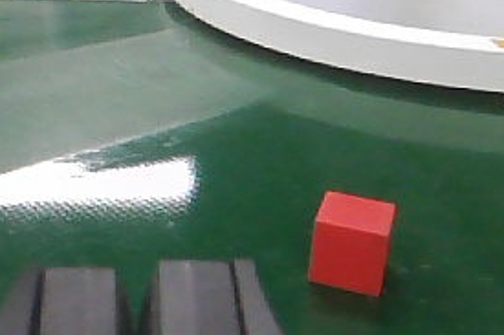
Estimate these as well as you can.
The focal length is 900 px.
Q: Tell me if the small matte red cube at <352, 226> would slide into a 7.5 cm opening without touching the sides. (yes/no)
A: Yes.
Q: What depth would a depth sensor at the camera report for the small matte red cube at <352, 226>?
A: 43.4 cm.
